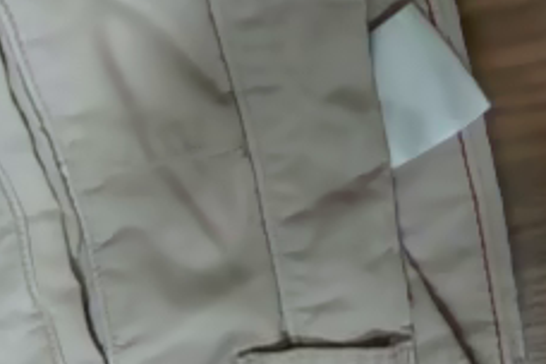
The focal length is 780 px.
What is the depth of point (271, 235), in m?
0.24
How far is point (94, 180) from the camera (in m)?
0.24
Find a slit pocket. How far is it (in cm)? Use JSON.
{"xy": [25, 207], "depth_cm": 25.2}
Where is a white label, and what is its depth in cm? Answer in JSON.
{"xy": [429, 80], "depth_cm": 22.0}
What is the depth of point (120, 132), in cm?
23.9
